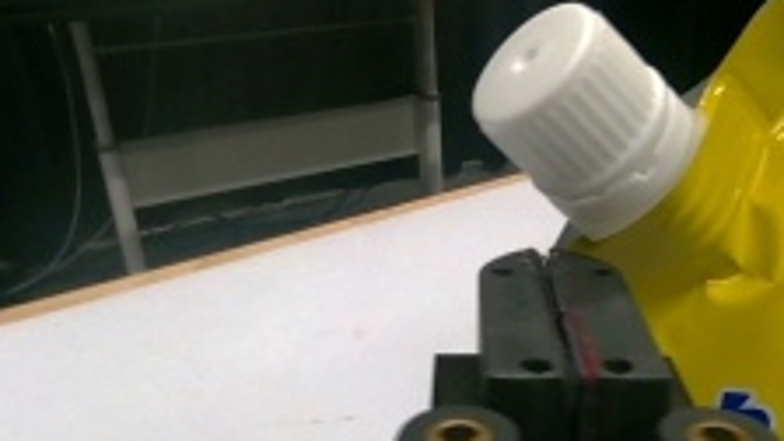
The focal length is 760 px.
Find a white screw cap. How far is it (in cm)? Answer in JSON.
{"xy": [579, 117], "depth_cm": 10.4}
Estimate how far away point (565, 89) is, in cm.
10.2
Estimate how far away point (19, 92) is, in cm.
160.8
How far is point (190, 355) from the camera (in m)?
0.38
